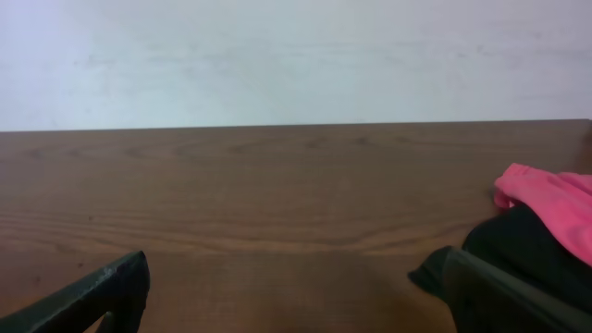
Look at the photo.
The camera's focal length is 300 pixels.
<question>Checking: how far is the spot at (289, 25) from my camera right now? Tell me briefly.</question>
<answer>Around 523 millimeters.</answer>
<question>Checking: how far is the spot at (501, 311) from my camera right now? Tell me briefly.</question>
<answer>Around 70 millimeters.</answer>
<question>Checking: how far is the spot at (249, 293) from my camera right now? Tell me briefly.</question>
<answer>Around 279 millimeters.</answer>
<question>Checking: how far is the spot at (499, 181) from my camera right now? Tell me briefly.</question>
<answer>Around 363 millimeters.</answer>
